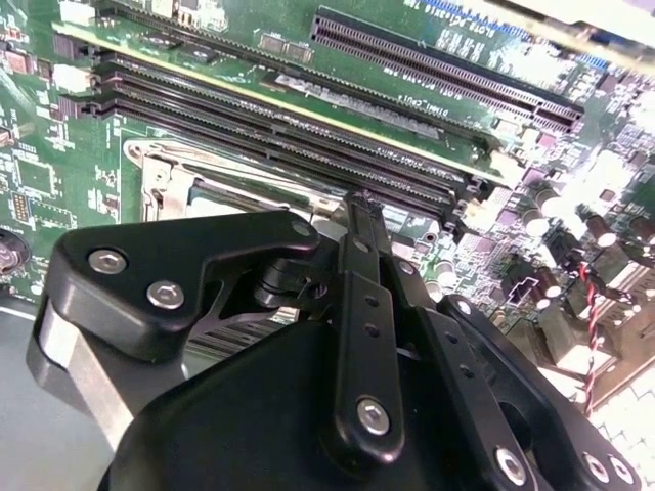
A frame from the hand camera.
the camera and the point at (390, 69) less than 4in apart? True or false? false
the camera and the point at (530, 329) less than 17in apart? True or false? true
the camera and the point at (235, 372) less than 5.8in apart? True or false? true
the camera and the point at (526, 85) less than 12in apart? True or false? true
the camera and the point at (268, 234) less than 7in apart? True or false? true
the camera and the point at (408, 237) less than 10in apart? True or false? true
